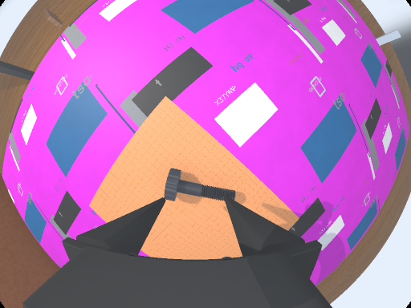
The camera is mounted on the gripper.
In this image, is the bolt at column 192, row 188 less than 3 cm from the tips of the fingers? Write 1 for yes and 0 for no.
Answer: 0
